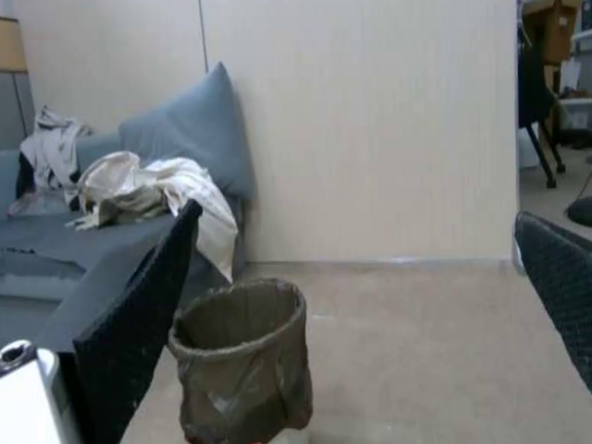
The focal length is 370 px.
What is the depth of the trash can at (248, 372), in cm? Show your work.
Physical size: about 21.7 cm
Edge pixels: (179, 378), (308, 368)
Size in pixels = sqrt((308 - 179)^2 + (378 - 368)^2) = 129 px
Depth = focal length * physical size / size in pixels = 370 * 21.7 / 129 = 62.2 cm
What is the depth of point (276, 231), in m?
1.703
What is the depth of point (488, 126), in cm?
135.4
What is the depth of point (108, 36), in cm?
184.3
